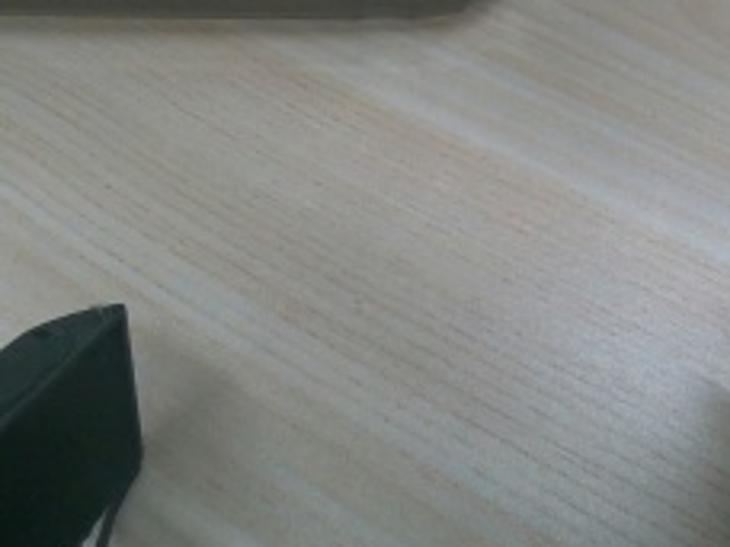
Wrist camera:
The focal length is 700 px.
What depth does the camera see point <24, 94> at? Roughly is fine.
13 centimeters
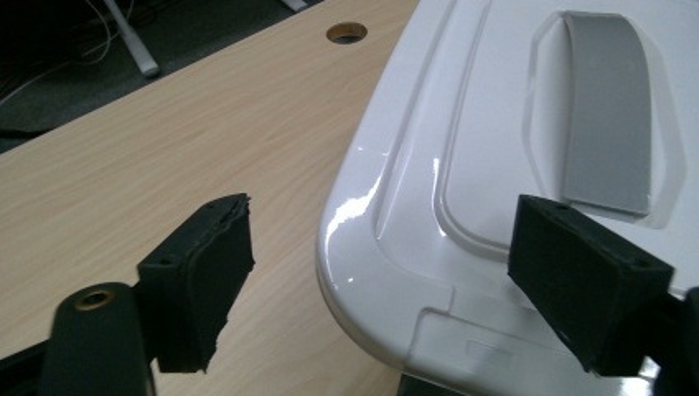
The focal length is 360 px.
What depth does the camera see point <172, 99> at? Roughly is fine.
38 centimeters
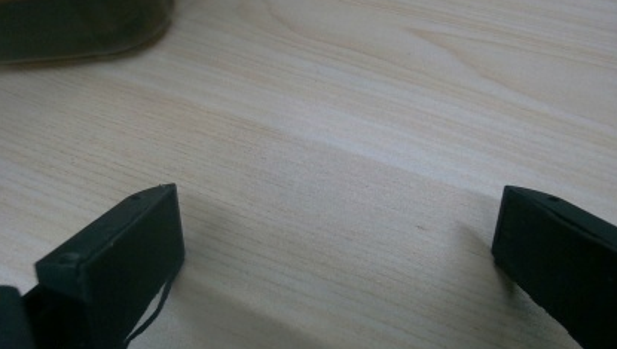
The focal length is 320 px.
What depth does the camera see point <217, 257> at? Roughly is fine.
10 centimeters
